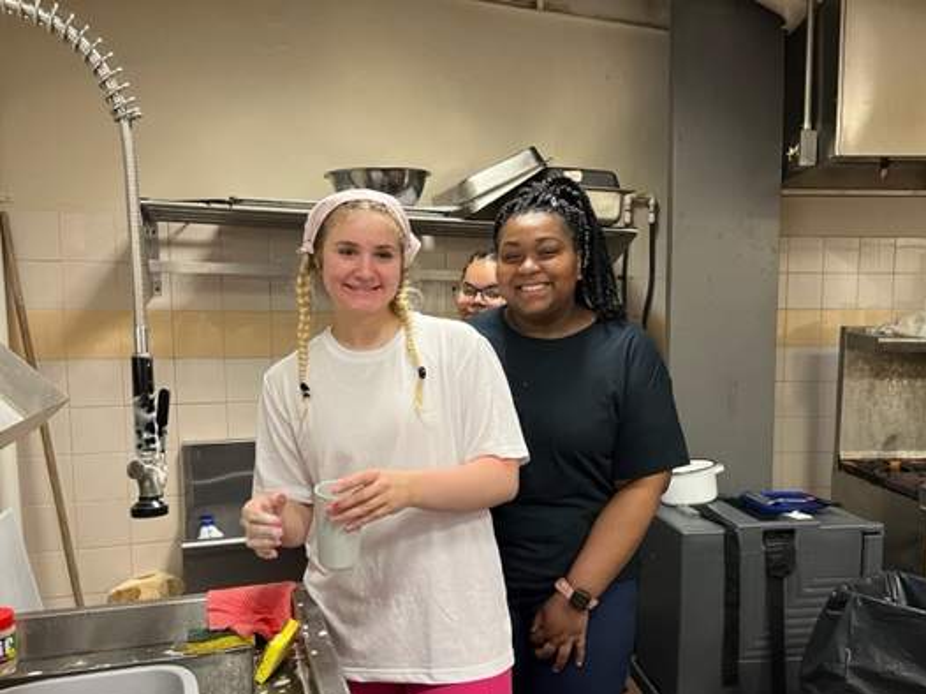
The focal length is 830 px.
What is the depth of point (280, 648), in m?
1.10
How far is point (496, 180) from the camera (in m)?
2.45
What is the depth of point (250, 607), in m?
1.22
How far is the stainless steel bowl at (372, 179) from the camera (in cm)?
247.9
